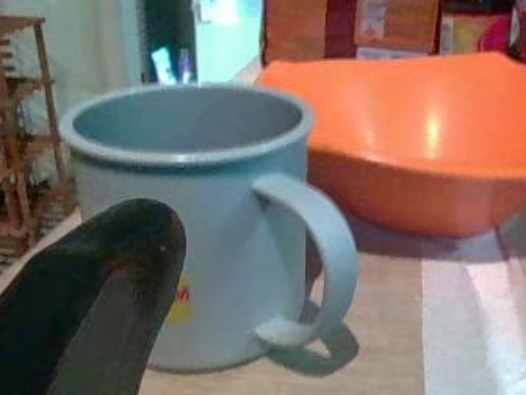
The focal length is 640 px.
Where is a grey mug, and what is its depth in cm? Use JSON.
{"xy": [198, 218], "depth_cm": 19.0}
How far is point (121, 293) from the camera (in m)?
0.078
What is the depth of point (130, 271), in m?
0.081
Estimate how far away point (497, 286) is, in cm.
27.0
